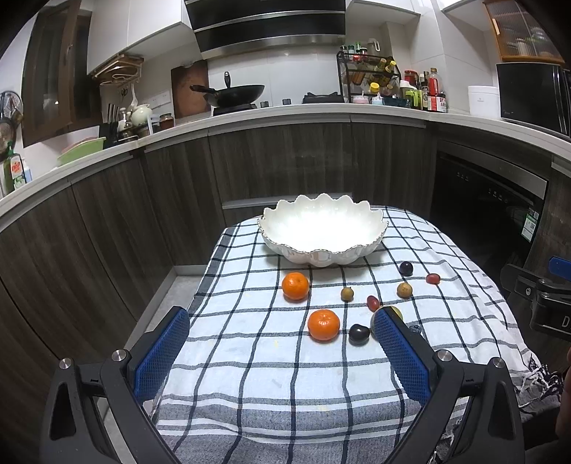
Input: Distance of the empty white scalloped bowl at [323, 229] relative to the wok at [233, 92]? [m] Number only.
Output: 0.821
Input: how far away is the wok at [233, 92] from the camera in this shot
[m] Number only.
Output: 0.908
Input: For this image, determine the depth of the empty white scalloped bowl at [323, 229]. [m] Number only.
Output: 0.564
